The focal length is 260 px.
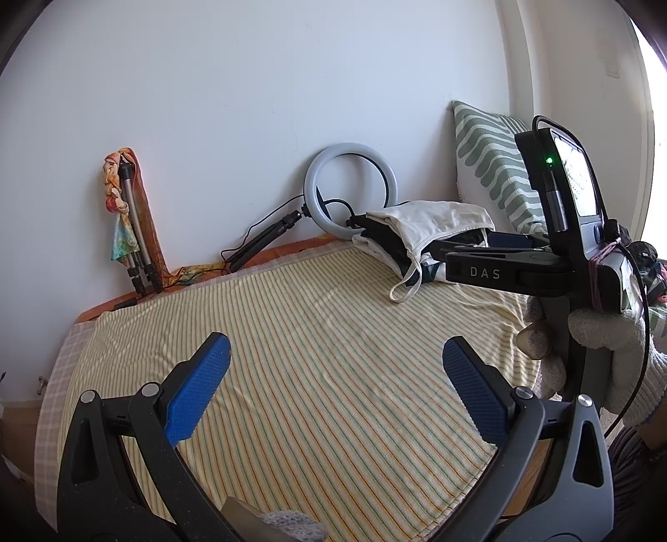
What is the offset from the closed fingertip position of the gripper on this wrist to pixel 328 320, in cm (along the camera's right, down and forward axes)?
(-0.9, 5.1, 25.7)

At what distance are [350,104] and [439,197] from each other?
0.470 m

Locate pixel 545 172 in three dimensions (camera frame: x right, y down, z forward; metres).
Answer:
(0.126, -0.055, 0.108)

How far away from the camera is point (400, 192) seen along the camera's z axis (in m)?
0.773

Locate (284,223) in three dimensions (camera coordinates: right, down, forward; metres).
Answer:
(-0.119, -0.096, 0.591)

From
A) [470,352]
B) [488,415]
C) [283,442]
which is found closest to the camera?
[488,415]

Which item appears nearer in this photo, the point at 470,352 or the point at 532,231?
the point at 470,352

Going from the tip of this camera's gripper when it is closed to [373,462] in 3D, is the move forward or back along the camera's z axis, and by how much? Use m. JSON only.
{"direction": "forward", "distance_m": 0.061}

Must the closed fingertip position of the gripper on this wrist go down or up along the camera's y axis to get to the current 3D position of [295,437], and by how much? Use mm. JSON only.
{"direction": "down", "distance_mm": 145}

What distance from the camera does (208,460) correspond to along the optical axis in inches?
7.25

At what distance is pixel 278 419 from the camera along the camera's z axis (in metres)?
0.240

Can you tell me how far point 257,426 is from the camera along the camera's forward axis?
0.230 m

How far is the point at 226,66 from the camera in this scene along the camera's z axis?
0.410 metres

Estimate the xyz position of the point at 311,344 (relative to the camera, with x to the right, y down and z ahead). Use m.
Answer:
(-0.033, 0.111, 0.343)

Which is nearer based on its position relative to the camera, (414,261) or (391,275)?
(414,261)

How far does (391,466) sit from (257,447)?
136mm

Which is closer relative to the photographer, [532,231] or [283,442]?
[283,442]

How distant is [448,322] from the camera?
1.159ft

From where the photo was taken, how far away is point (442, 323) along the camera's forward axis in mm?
353

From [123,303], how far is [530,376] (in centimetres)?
77.1

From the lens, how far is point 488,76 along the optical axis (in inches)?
29.57

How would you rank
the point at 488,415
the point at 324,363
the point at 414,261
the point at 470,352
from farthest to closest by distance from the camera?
the point at 414,261 → the point at 324,363 → the point at 470,352 → the point at 488,415

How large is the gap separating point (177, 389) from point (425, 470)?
236mm

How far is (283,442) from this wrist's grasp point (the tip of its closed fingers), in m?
0.178

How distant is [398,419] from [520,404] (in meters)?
0.219

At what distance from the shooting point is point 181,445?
19.2 cm

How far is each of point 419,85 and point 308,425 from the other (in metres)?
0.895
